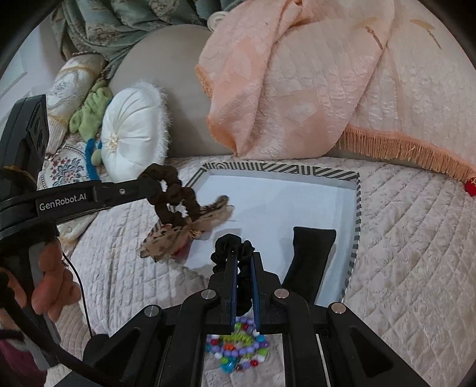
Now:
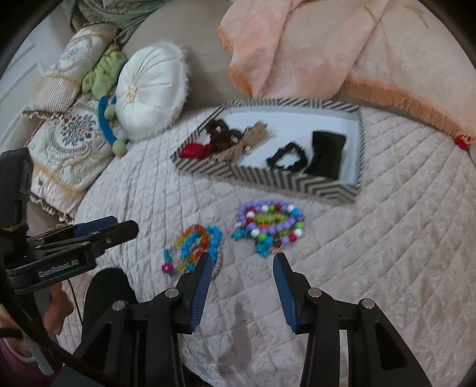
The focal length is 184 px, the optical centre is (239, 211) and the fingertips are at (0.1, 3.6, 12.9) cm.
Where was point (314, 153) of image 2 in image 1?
[295, 255]
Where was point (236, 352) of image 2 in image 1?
out of view
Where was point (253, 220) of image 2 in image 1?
[217, 342]
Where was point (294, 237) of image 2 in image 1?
[255, 362]
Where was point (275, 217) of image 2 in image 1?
[241, 338]
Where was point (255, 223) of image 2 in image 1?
[219, 346]
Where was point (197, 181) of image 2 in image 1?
[171, 272]
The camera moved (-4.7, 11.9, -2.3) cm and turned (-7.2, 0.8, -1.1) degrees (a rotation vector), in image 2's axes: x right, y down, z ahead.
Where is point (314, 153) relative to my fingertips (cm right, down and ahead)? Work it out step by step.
Same point in image 1: (295, 255)
Lens distortion: too large to triangulate
Depth ≈ 25.0 cm
Right of the camera ≈ 11.3 cm
Down from the camera ≈ -8.7 cm
Offset = (right, down, depth) - fingertips = (11.3, -8.7, 25.0) - (0.1, 3.6, 12.9) = (11.2, -12.3, 12.1) cm
Between the fingers? no
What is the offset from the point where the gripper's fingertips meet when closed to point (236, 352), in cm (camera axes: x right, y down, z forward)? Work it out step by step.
Same point in image 1: out of view, so can't triangulate
Depth ≈ 14.9 cm
Right of the camera ≈ -0.3 cm
Down from the camera ≈ 14.5 cm
Offset = (right, down, depth) - fingertips = (-0.3, 14.5, 14.9) - (0.1, 3.6, 12.9) = (-0.4, 10.9, 2.0) cm
Between the fingers? no
